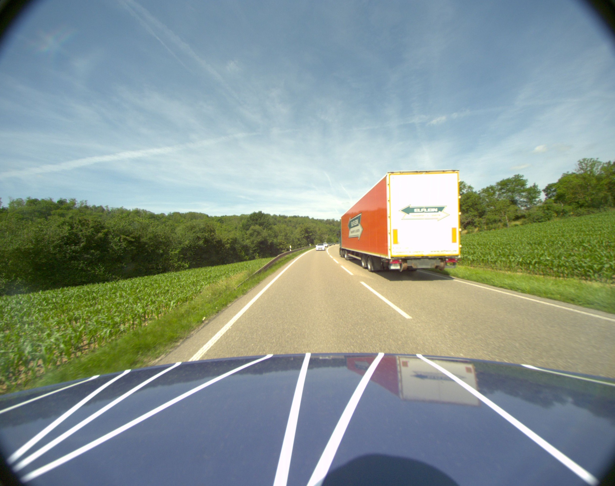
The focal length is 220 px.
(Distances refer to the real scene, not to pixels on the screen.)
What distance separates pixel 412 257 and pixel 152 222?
43.6 metres

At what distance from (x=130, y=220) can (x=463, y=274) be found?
41.7 m

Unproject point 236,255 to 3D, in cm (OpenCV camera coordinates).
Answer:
(-1702, 246, 5100)

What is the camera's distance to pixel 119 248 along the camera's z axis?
3043 cm

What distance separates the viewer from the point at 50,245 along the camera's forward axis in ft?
78.8

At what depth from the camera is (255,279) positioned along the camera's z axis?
8.42 metres

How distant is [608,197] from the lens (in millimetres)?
50694

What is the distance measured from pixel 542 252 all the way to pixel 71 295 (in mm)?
30440

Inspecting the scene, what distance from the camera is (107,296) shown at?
13388 mm

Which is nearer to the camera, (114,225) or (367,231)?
(367,231)

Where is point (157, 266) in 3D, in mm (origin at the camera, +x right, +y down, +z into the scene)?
(-24729, 3431, 35327)

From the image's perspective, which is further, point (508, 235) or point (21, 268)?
point (508, 235)

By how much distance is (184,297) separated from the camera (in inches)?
399

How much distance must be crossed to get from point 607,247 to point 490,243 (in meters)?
14.1

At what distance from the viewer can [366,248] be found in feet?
36.6

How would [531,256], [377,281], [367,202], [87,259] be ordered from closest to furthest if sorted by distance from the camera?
[377,281] → [367,202] → [531,256] → [87,259]

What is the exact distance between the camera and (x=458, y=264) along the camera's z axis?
6156 millimetres

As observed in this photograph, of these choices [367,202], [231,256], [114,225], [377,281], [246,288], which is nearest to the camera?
[246,288]

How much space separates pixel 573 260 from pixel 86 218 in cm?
4672

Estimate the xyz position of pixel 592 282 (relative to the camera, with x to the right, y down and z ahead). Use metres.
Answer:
(9.97, 1.28, 7.58)

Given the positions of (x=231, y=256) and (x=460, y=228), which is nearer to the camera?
(x=460, y=228)

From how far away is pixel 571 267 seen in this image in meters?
9.25

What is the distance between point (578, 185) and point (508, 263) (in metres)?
68.5
